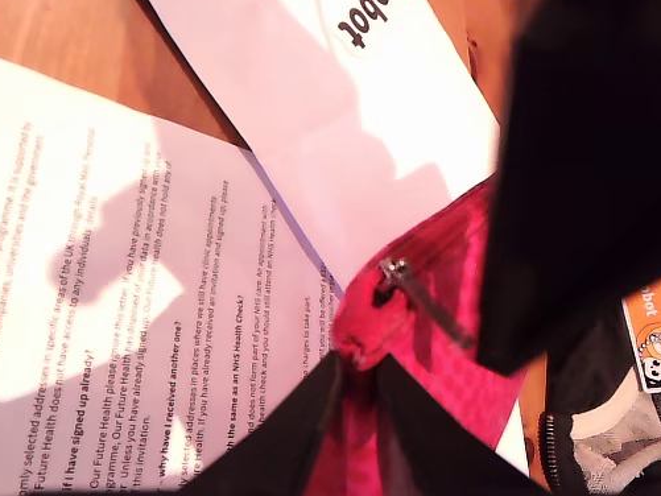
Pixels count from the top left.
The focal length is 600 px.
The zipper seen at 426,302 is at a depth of 14.8 centimetres.
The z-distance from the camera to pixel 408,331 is 14.6 centimetres.
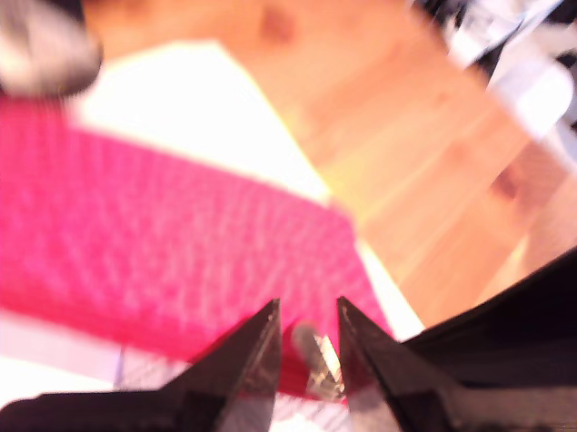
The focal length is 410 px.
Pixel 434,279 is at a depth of 27.6 centimetres.
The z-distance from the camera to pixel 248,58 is 30.3 centimetres.
